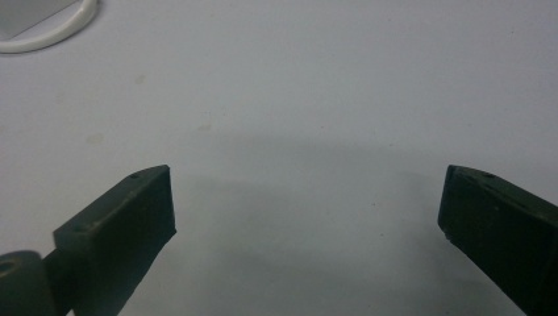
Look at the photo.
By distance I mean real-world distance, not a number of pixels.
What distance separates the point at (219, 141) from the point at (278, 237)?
2.2 inches.
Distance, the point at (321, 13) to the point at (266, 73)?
2.3 inches.
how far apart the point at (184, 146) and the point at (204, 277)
2.5 inches.
